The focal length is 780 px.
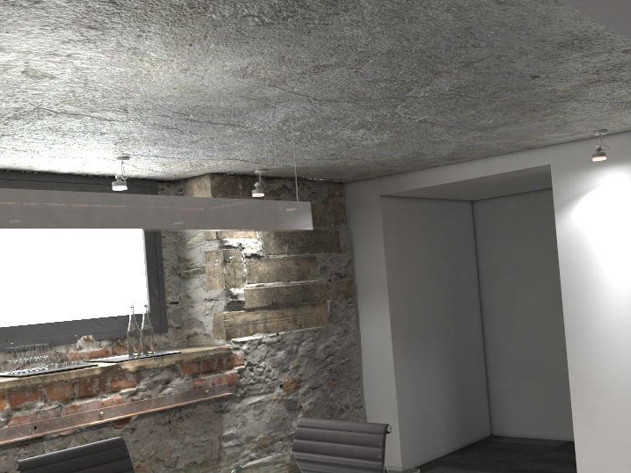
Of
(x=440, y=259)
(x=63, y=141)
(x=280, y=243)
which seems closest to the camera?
(x=63, y=141)

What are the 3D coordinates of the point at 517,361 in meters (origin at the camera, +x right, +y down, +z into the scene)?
(1.68, 1.04, 6.48)

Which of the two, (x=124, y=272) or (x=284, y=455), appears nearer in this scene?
(x=284, y=455)

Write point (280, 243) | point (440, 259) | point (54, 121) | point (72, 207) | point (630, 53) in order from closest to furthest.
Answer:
point (72, 207) → point (630, 53) → point (54, 121) → point (280, 243) → point (440, 259)

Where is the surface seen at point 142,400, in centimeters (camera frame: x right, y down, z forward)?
(-95, 90, 421)

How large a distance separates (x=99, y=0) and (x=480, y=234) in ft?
17.0

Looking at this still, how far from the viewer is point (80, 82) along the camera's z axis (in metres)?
2.64

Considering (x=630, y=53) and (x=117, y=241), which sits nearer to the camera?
(x=630, y=53)

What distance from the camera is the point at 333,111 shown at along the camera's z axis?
340 centimetres

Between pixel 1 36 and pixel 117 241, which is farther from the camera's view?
pixel 117 241

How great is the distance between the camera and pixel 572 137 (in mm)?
4636

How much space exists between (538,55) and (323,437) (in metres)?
1.71

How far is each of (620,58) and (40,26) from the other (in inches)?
80.2

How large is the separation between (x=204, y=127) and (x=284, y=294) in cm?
192

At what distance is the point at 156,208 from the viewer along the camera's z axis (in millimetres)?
2536

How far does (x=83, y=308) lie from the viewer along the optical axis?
14.7ft

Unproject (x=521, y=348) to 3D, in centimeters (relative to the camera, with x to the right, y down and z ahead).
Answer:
(170, 93, 646)

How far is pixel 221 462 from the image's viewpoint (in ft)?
10.4

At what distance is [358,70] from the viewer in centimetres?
278

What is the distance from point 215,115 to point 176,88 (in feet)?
1.59

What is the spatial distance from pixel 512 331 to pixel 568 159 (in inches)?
83.4

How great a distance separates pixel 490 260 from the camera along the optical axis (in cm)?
663

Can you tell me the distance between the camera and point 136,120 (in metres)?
3.27
